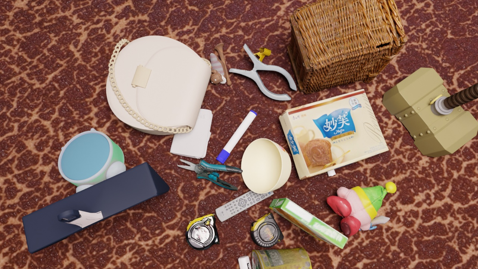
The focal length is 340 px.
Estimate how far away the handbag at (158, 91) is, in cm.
76.9
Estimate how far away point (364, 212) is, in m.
0.698
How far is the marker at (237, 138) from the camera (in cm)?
79.8
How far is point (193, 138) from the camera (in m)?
0.778
